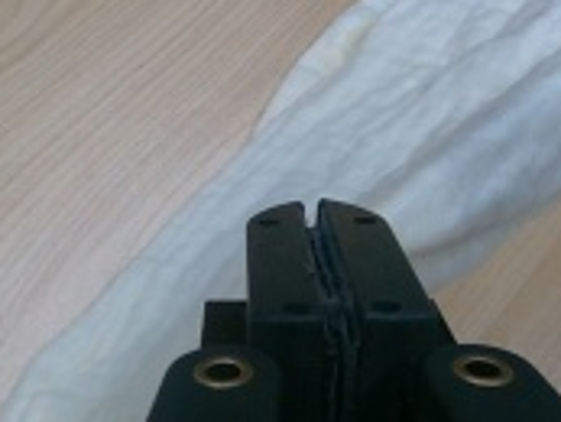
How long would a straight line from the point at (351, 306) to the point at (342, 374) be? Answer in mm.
Approximately 9 millimetres.
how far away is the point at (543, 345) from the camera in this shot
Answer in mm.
Approximately 195 millimetres.
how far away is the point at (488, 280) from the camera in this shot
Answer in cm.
Approximately 20.4 centimetres.
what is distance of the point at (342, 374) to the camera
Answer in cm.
Approximately 8.5 centimetres.
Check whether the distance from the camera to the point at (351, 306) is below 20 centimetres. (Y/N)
Y.
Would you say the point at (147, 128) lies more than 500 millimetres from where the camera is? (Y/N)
N.
